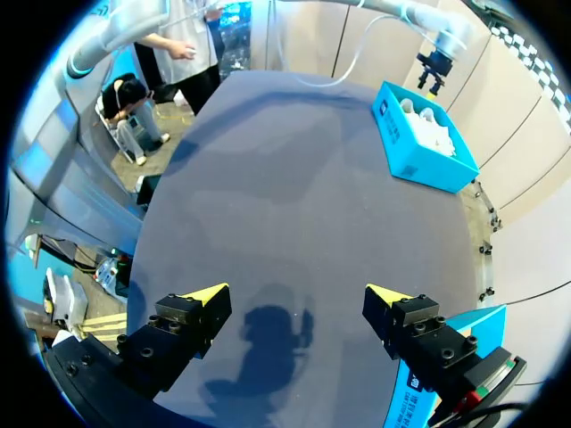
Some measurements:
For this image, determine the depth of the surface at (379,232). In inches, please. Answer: approximately 16.1 in
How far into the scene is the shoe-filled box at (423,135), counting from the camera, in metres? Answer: approximately 0.452 m
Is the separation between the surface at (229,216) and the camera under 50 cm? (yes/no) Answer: yes
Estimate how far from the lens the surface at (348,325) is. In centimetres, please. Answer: approximately 32.1 cm
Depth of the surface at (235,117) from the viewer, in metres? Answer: approximately 0.522 m
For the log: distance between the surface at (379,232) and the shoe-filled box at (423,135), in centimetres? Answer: approximately 36.2 cm
